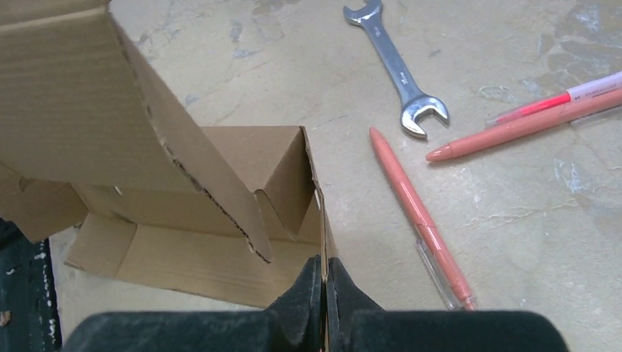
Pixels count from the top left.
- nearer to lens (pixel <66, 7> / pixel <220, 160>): pixel <66, 7>
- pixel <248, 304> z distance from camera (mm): 245
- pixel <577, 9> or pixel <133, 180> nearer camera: pixel <133, 180>
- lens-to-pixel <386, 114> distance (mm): 280
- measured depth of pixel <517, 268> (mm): 197
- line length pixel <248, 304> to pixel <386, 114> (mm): 170
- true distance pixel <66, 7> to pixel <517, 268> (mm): 227
